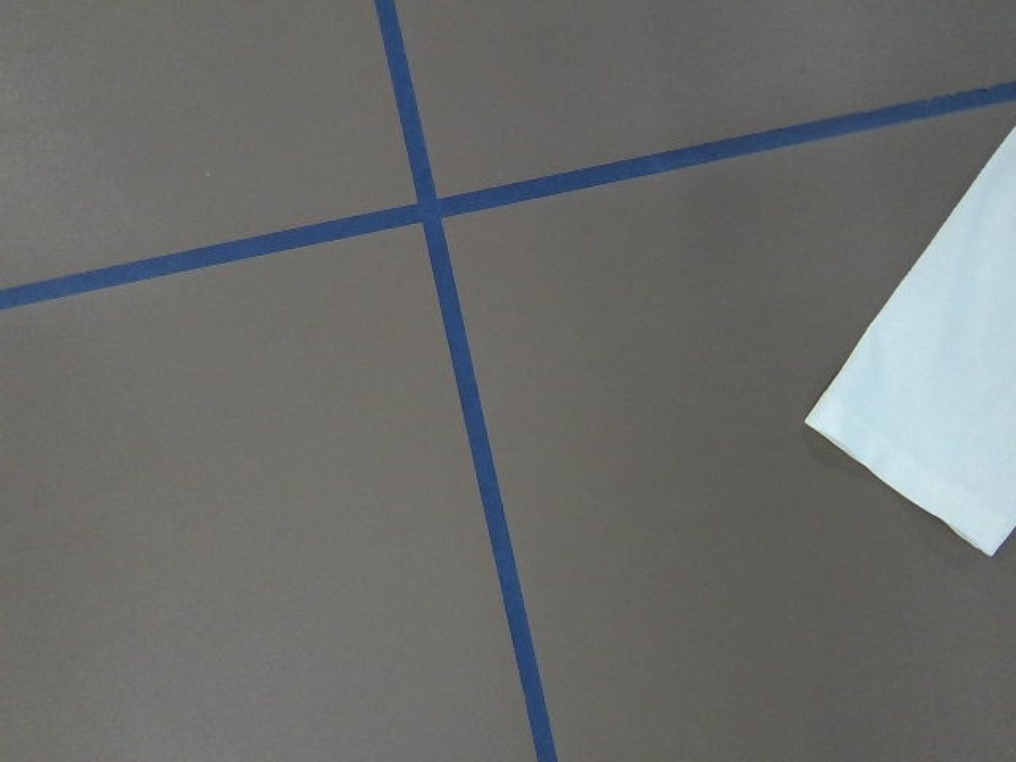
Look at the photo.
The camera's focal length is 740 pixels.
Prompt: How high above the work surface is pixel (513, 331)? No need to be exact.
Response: 0 inches

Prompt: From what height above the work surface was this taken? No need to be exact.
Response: 15 inches

